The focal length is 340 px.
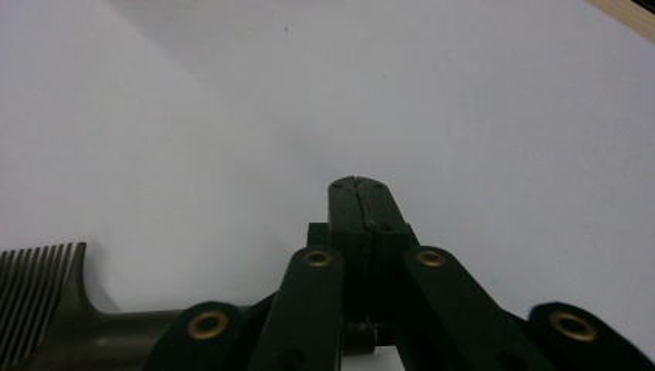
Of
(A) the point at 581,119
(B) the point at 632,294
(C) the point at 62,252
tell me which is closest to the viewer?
(C) the point at 62,252

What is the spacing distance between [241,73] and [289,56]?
2.8cm

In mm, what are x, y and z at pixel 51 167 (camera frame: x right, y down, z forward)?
(-115, -7, 139)

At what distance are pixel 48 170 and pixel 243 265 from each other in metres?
0.091

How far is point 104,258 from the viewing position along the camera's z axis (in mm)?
128

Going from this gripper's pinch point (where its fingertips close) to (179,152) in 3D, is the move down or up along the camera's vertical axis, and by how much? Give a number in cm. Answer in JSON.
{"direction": "up", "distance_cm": 2.1}

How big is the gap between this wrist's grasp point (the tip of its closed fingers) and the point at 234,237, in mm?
56

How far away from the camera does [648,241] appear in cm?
16.6

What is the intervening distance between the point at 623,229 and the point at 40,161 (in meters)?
0.272

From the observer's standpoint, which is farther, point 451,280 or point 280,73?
point 280,73

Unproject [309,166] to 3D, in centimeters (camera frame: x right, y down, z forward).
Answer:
(-0.8, -0.9, 15.6)

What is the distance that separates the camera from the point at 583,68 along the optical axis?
0.214m

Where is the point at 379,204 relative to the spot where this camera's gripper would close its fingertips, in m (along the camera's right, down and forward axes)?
(0.004, -0.002, -0.027)

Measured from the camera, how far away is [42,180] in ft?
0.449

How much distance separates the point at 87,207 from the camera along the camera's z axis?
0.442ft

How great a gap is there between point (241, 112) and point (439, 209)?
0.105 meters

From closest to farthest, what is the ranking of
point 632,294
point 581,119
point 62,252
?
point 62,252
point 632,294
point 581,119

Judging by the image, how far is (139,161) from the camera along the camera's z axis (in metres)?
0.146

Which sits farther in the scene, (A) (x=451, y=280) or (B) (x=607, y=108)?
(B) (x=607, y=108)

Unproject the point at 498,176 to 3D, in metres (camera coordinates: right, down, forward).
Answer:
(0.087, -0.004, 0.169)

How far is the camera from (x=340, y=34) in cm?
19.5

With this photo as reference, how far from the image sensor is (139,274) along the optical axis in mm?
127

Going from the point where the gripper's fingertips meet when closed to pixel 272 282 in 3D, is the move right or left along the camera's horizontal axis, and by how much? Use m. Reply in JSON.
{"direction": "left", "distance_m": 0.030}

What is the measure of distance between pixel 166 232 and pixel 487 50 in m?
0.207

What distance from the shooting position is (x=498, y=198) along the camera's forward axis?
0.538 ft

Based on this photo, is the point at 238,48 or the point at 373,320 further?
the point at 238,48

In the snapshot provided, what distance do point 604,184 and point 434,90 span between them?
0.103 meters
